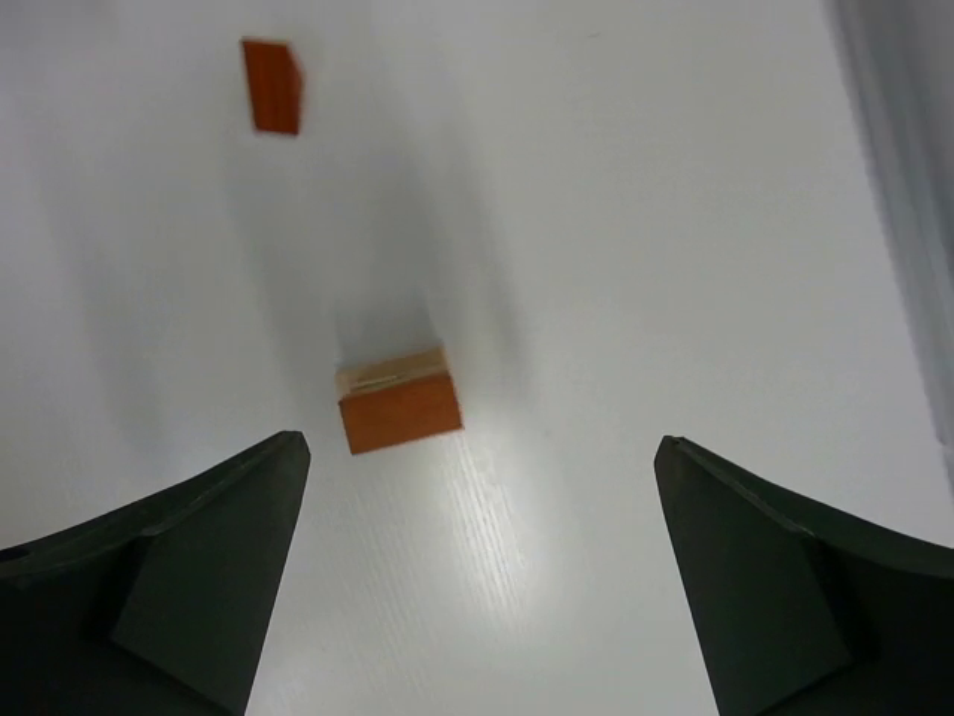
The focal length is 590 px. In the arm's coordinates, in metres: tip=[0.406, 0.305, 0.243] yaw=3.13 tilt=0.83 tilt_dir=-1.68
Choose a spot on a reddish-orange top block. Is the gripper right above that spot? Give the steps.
Reddish-orange top block: pixel (276, 85)
Spot straight below the gripper: (446, 399)
Error right in the image: about -0.101 m
Error up in the image: about 0.190 m
Image right, in the arm's axes = (cos(yaw), sin(yaw)) = (cos(3.13), sin(3.13)) = (-1.000, 0.012)
Image up, in the arm's axes = (-sin(yaw), cos(yaw)) = (-0.012, -1.000)
Move = error right * image right + error up * image up = -0.101 * (-1.000, 0.012) + 0.190 * (-0.012, -1.000) = (0.099, -0.191) m
Goal = tip + move = (0.406, 0.305) + (0.099, -0.191) = (0.505, 0.114) m
Distance to move = sqrt(0.099^2 + (-0.191)^2) = 0.215 m
Lined up (within 0.02 m)? 0.215 >= 0.02, so no
